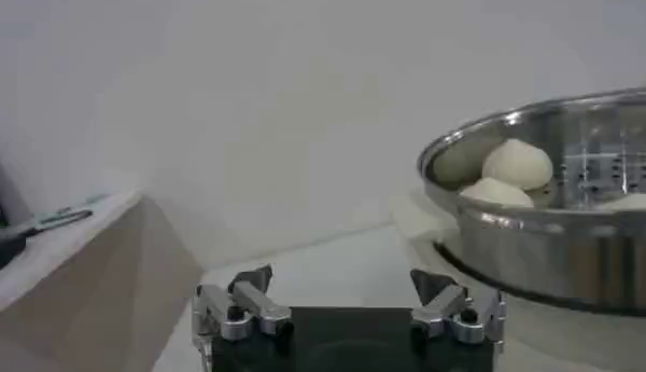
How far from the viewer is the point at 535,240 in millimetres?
227

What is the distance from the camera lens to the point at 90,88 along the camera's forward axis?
66.9cm

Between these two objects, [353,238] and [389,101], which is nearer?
[389,101]

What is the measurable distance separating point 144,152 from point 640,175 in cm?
76.2

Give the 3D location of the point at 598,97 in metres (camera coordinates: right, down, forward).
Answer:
(0.314, -0.101, 0.400)

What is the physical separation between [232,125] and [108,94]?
0.791 feet

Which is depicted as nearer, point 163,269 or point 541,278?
point 541,278

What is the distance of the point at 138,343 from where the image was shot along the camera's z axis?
2.823 feet

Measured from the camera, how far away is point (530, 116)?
431 millimetres

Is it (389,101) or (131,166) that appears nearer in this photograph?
(389,101)

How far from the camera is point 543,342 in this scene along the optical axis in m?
0.263

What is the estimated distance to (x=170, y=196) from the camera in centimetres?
73.1

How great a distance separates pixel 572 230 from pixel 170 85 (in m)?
0.658

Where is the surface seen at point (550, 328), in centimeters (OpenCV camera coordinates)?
(16.3, 10.1, 25.1)

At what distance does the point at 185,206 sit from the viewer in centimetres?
73.7

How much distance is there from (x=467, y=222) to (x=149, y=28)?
0.632 m

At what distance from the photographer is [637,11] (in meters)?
0.587
